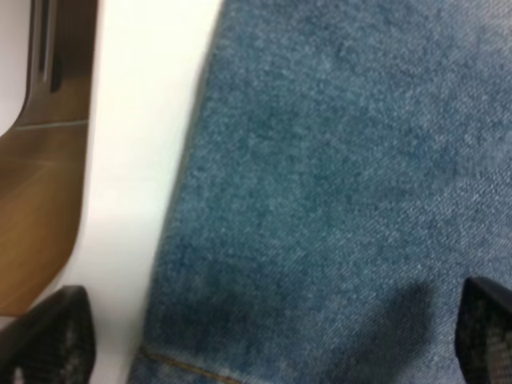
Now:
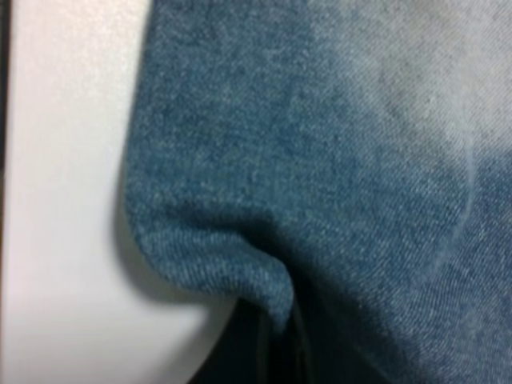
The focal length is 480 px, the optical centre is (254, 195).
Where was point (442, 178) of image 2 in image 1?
out of view
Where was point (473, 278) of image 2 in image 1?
out of view
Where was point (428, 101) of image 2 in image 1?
out of view
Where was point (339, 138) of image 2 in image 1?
[443, 12]
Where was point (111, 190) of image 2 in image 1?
[205, 49]
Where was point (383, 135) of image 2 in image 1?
[488, 14]
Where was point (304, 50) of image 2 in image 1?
out of view
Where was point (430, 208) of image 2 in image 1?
out of view
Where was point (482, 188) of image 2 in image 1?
out of view
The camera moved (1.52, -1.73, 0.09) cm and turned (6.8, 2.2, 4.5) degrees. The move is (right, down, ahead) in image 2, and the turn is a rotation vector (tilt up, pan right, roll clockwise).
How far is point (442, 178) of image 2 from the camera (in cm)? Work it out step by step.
In image 1: out of view, so can't triangulate
Depth ≈ 12.1 cm
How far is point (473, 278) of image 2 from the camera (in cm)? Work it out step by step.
In image 1: out of view, so can't triangulate
Depth ≈ 12.6 cm
